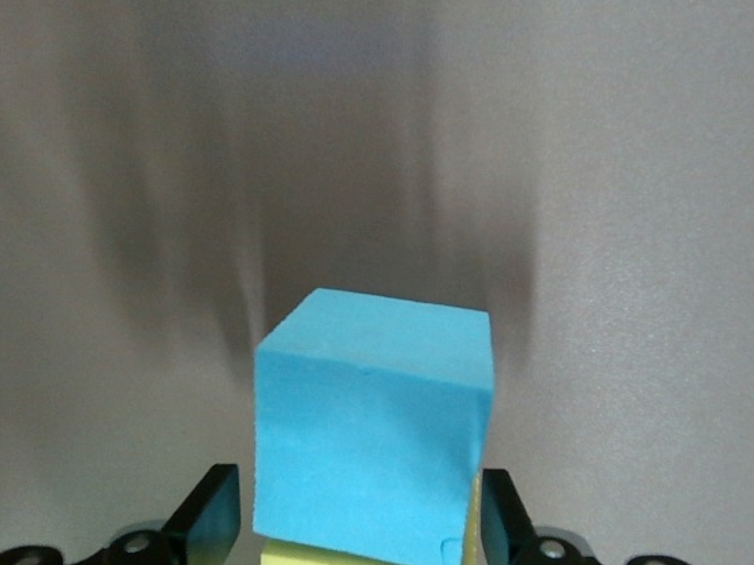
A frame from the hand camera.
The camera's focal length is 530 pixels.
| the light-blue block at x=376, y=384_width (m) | 0.057 |
